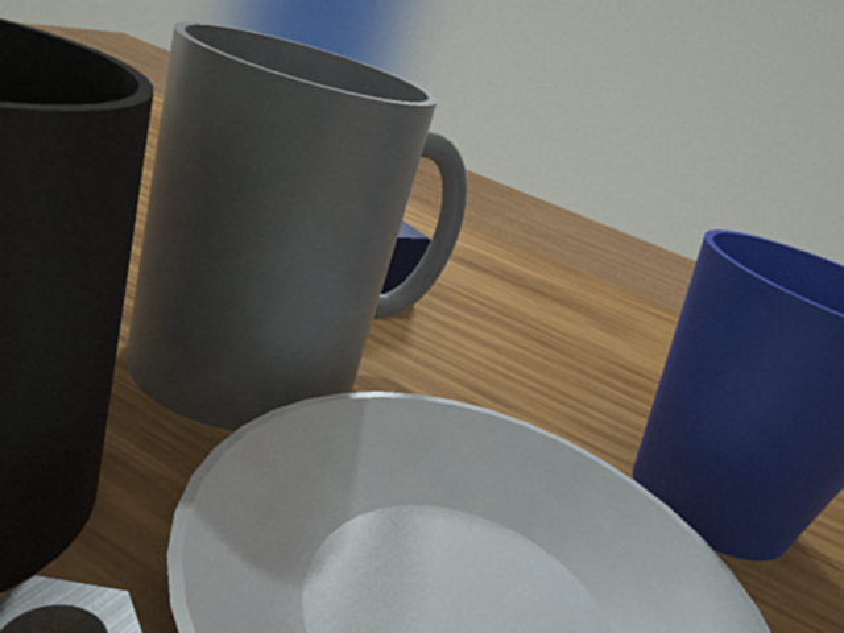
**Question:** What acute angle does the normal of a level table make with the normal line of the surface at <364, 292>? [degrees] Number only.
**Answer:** 89

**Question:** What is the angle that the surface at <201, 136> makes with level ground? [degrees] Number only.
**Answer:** 90

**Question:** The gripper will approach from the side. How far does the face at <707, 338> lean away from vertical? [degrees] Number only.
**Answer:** 8

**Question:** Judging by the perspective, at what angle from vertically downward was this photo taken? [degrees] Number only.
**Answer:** 67

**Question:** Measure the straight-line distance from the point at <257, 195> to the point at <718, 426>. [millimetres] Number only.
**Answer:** 165

